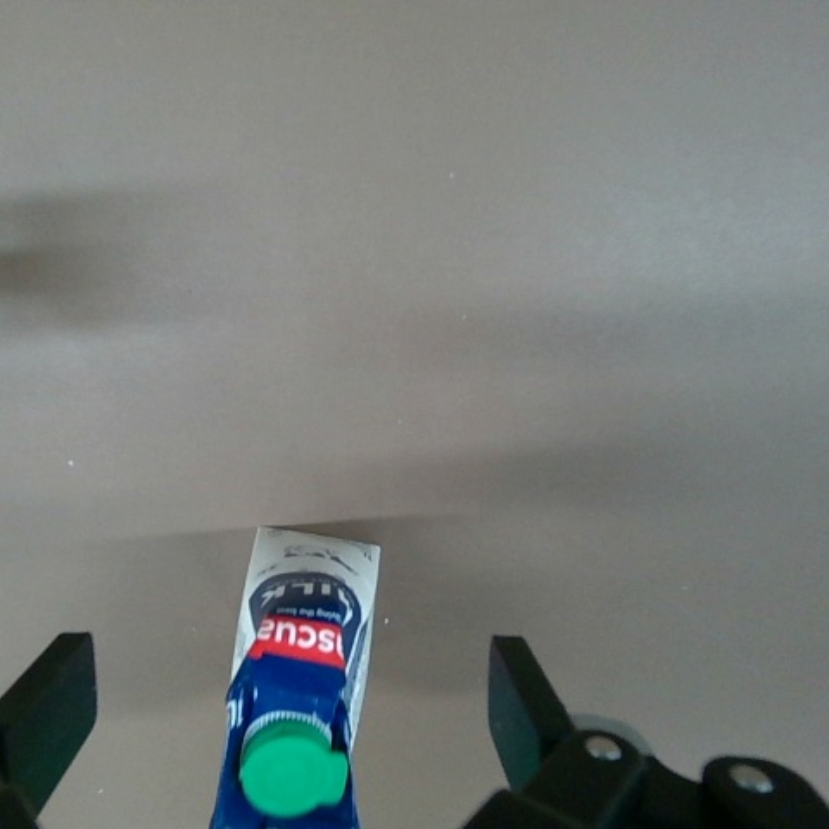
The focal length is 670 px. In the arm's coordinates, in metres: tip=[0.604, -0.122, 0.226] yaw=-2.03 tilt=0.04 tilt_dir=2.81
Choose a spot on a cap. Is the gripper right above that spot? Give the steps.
Cap: pixel (291, 769)
Spot straight below the gripper: (314, 473)
Offset right in the image ≈ -0.006 m
Offset up in the image ≈ -0.061 m
Image right, in the arm's axes = (cos(yaw), sin(yaw)) = (cos(-2.03), sin(-2.03)) = (-0.443, -0.896)
Image up, in the arm's axes = (-sin(yaw), cos(yaw)) = (0.896, -0.443)
Move = offset right × image right + offset up × image up = -0.006 × (-0.443, -0.896) + (-0.061) × (0.896, -0.443) = (-0.052, 0.032) m
Target = tip + move = (0.604, -0.122) + (-0.052, 0.032) = (0.552, -0.090) m
Distance to move = √((-0.052)² + 0.032²) = 0.061 m
Lined up (within 0.02 m)? 0.061 ≥ 0.02, so no
